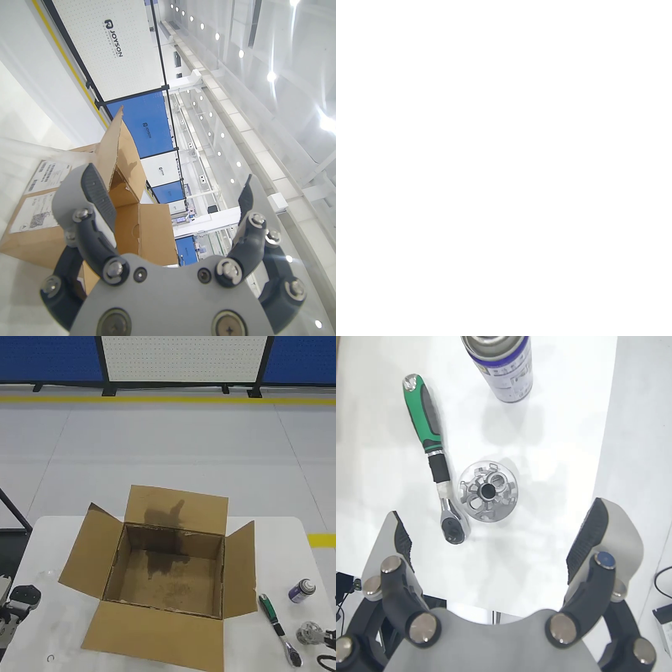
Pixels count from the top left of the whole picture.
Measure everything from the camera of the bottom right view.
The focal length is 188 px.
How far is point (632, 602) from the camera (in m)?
0.807
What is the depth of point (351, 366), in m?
0.245
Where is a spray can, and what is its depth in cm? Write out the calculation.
Location: (499, 357)
Edges: (464, 346), (530, 342)
Size in pixels = sqrt((530 - 464)^2 + (346 - 342)^2) = 66 px
Actual size ≈ 4.3 cm
Depth = focal length * actual size / size in pixels = 188 * 4.3 / 66 = 12.2 cm
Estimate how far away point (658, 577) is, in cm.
76.4
